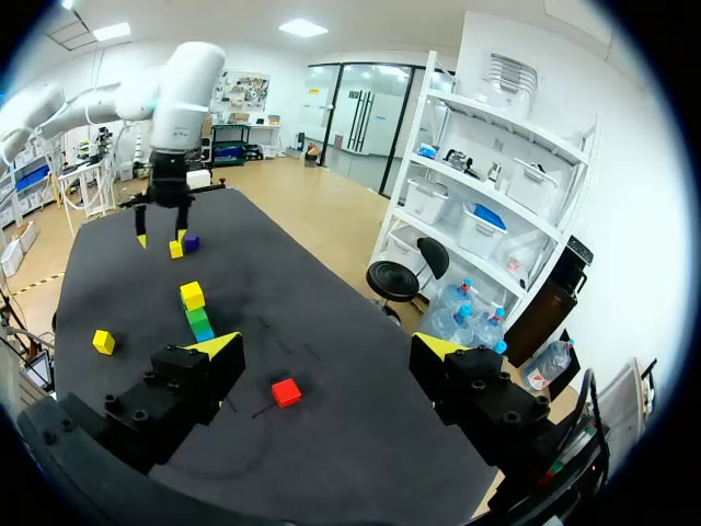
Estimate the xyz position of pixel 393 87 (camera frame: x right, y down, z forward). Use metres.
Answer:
(0.843, -2.463, 2.651)

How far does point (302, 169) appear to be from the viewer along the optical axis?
395.1 cm

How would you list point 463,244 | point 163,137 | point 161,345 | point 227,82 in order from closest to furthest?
point 163,137 < point 161,345 < point 463,244 < point 227,82

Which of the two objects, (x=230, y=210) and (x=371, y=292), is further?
(x=371, y=292)

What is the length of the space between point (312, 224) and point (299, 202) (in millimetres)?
539

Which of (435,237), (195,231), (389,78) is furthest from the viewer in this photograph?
(389,78)

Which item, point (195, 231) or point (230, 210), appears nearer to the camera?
point (195, 231)

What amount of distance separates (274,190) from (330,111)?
2065mm

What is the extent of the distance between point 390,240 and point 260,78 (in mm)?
4164

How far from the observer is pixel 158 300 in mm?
356

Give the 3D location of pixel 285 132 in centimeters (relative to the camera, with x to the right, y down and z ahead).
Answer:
(-107.6, -263.1, 435.3)

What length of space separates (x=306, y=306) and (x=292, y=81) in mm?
5009

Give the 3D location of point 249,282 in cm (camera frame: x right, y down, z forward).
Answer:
(-18.5, 5.6, 46.9)

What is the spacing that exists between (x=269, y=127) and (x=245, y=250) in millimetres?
4510

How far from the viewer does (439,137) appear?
1.499 metres

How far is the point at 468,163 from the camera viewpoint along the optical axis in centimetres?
124.5

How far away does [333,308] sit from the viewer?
0.460m

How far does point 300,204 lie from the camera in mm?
2688

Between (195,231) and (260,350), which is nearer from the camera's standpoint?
(260,350)

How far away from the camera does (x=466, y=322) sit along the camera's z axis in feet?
3.195

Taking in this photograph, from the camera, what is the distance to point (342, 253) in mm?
2021

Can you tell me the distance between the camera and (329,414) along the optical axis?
27.7 centimetres

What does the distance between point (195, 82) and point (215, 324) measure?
40.5 cm
